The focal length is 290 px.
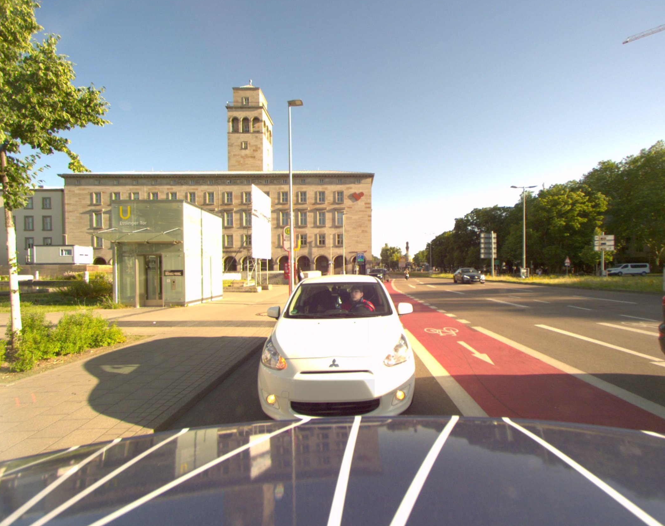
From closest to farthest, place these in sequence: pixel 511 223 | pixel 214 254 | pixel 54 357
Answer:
1. pixel 54 357
2. pixel 214 254
3. pixel 511 223

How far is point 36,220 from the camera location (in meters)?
64.6

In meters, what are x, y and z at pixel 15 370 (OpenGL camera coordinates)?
(-4.56, -1.57, -4.59)

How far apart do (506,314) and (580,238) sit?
52.9 metres

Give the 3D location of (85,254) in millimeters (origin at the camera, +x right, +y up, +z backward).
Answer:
(-38874, 1285, -49970)

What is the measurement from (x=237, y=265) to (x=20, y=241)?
138ft

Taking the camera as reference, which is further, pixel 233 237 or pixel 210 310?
pixel 233 237

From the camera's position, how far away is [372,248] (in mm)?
55731

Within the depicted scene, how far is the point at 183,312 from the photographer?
11.2m

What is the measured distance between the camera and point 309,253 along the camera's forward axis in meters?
56.7

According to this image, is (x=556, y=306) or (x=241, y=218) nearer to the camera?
(x=556, y=306)

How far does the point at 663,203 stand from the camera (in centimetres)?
4447

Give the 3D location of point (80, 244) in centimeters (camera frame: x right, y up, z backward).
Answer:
(-4776, 344, -6017)

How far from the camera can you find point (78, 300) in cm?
1471

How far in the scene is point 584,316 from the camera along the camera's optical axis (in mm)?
8069

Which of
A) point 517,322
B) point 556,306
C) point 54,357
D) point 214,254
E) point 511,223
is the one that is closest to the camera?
point 54,357

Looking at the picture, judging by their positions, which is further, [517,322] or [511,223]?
[511,223]

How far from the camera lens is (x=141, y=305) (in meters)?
12.4

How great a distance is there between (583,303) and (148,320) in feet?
52.0

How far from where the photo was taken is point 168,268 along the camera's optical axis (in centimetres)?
1218

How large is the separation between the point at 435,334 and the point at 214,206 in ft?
192

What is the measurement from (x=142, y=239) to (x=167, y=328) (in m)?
4.90

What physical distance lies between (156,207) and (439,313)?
37.9 feet
